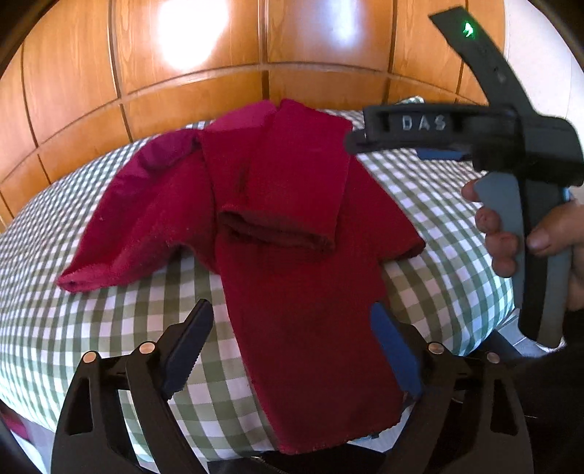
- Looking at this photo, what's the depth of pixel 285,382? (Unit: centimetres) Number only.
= 12.8
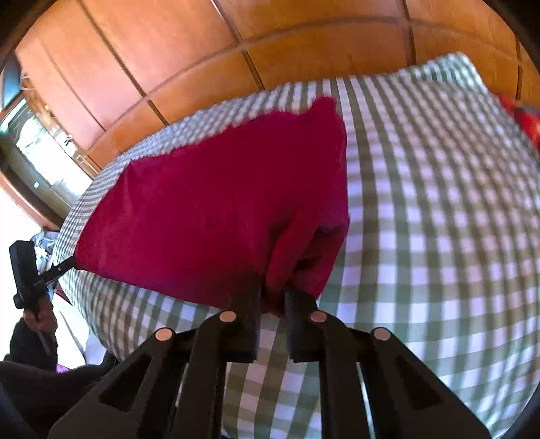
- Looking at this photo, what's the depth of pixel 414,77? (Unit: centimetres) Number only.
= 27.0
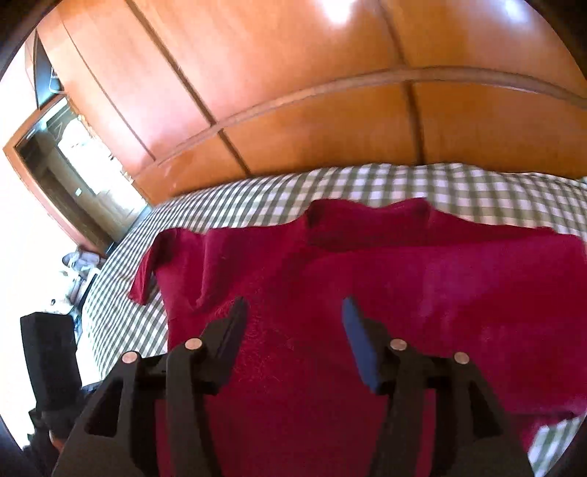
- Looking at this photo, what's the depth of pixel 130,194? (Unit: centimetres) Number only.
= 233.5
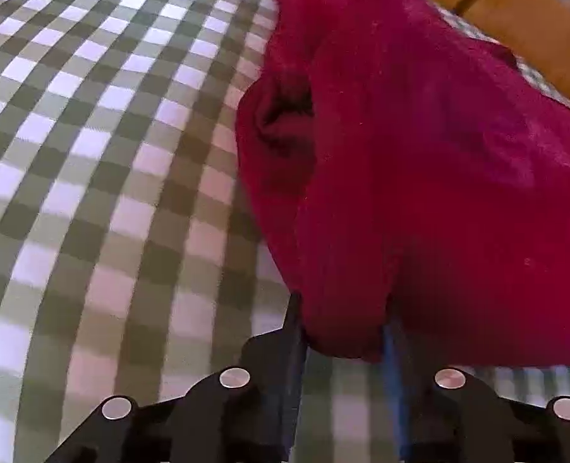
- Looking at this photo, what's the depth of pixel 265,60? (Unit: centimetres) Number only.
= 20.5
